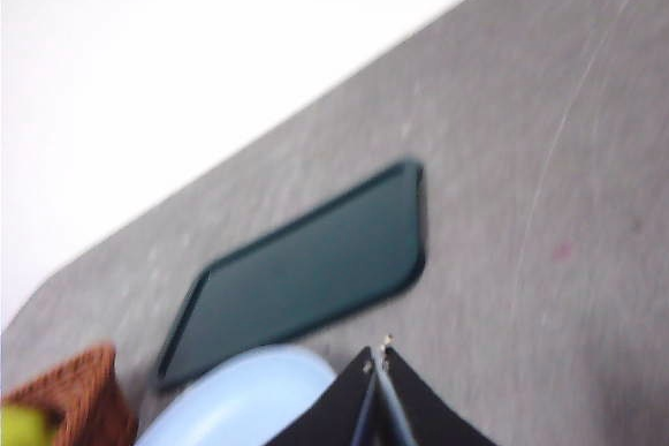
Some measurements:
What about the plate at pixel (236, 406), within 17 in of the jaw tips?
Yes
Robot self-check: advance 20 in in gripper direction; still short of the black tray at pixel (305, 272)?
No
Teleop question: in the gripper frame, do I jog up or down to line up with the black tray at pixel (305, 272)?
Down
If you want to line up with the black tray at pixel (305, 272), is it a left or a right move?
Left
